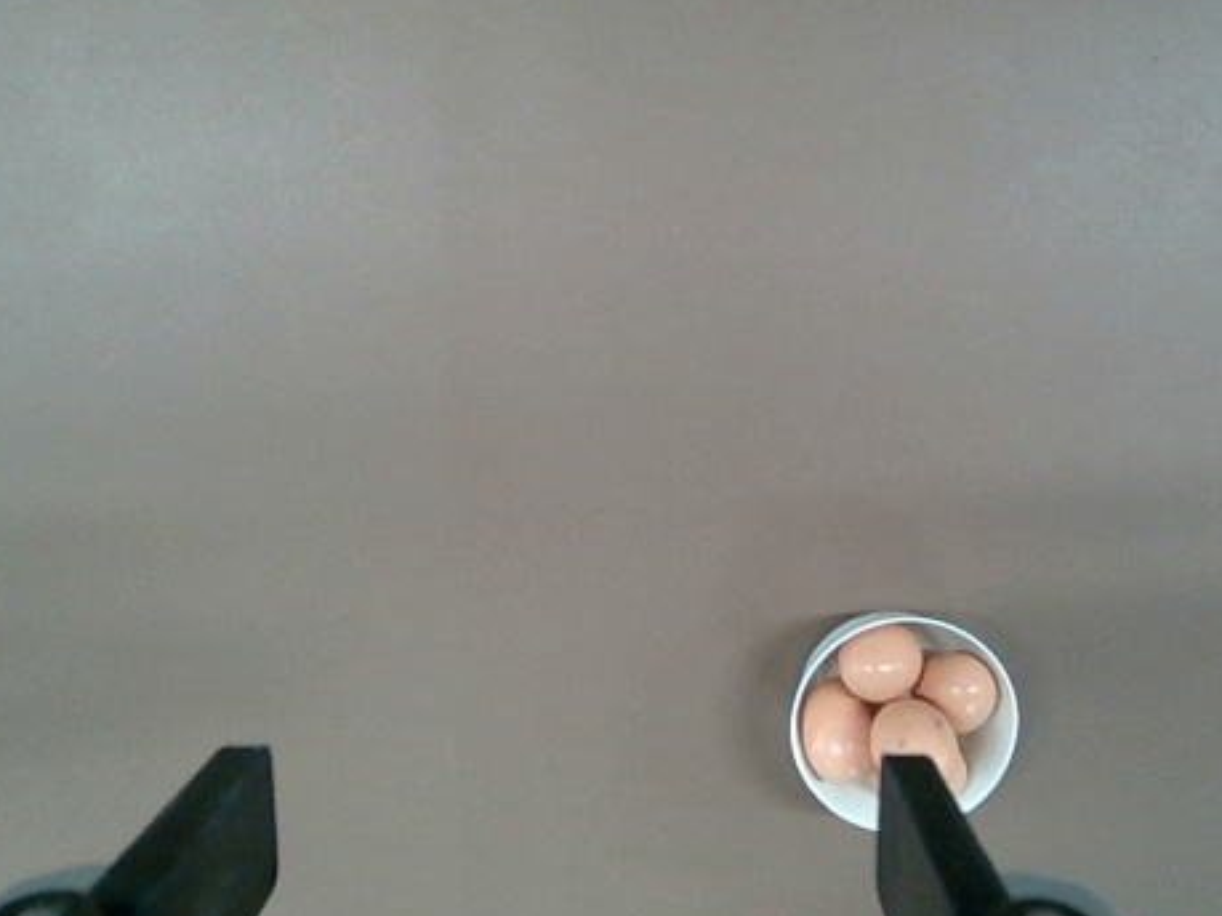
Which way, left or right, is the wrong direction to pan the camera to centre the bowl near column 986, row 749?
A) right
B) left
B
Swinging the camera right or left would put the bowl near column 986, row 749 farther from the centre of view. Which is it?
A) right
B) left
B
